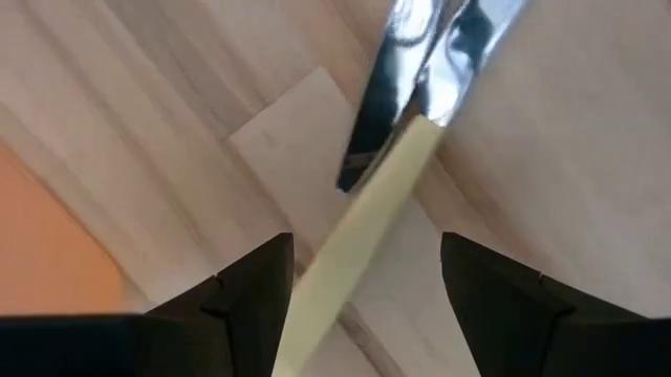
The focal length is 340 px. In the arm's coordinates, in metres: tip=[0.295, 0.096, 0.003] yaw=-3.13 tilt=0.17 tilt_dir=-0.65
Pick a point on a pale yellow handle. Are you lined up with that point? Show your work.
Pale yellow handle: pixel (322, 291)
Spot straight below the gripper: (371, 236)
Error right in the picture ≈ -0.017 m
Error up in the picture ≈ -0.021 m
Picture right, in the arm's axes = (cos(yaw), sin(yaw)) = (cos(-3.13), sin(-3.13)) = (-1.000, -0.012)
Picture up, in the arm's axes = (-sin(yaw), cos(yaw)) = (0.012, -1.000)
Move = error right · picture right + error up · picture up = -0.017 · (-1.000, -0.012) + (-0.021) · (0.012, -1.000) = (0.017, 0.021) m
Target = tip + move = (0.295, 0.096) + (0.017, 0.021) = (0.312, 0.117) m
Length of the move = √(0.017² + 0.021²) = 0.027 m
Lined up (within 0.02 m)? 0.027 ≥ 0.02, so no
